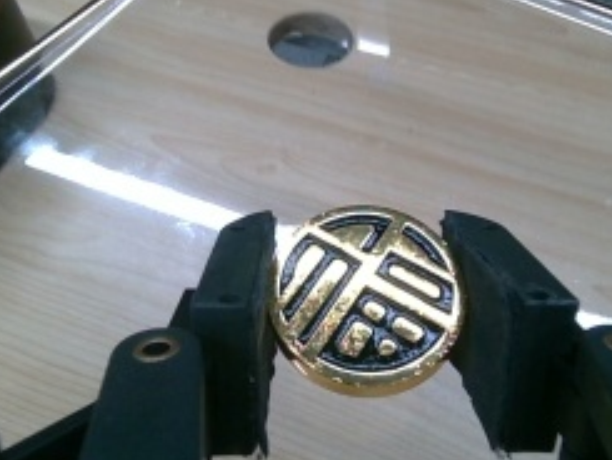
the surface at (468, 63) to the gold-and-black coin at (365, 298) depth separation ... 22.2cm.
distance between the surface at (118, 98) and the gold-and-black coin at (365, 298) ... 24.6cm.
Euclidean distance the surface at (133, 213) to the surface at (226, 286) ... 18.9cm.
